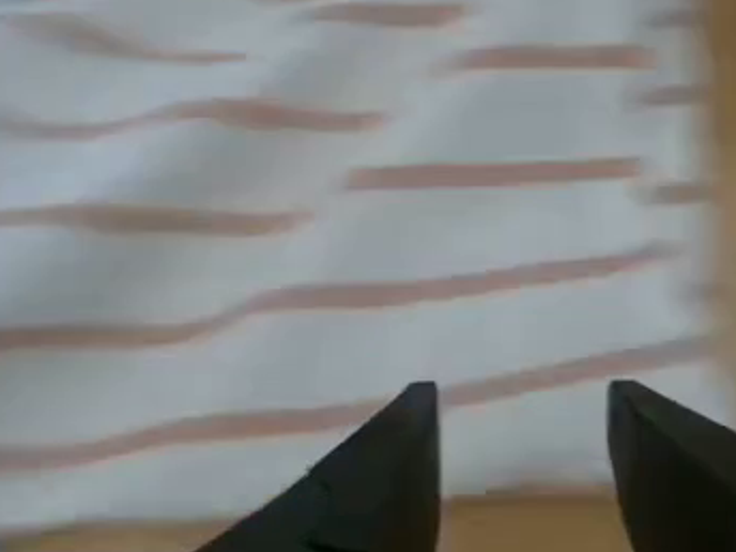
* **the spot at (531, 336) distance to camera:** 18.2 cm
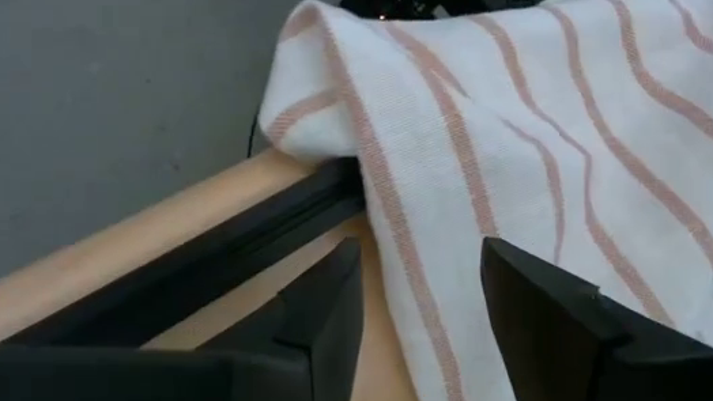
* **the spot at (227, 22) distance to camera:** 104.0 cm
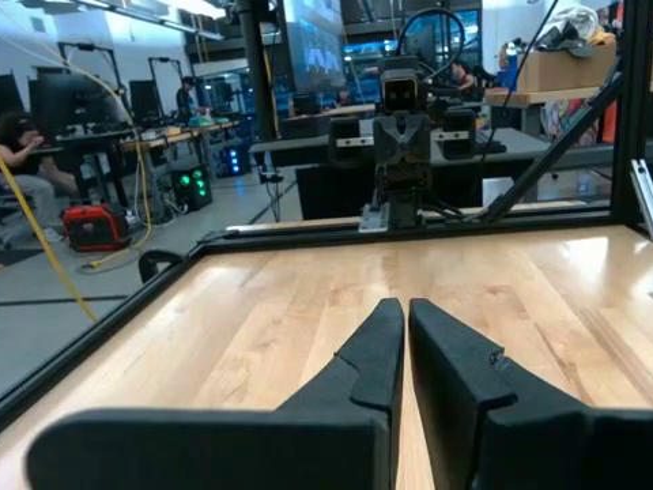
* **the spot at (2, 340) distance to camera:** 276.9 cm
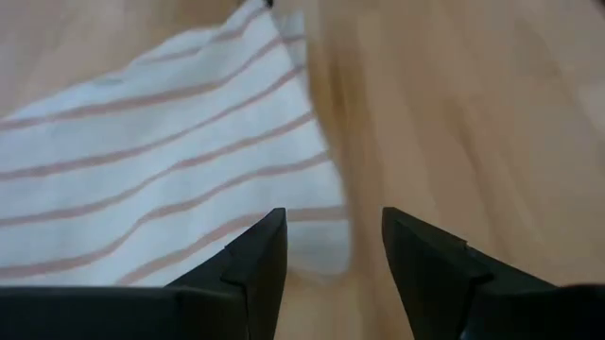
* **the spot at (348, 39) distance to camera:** 23.8 cm
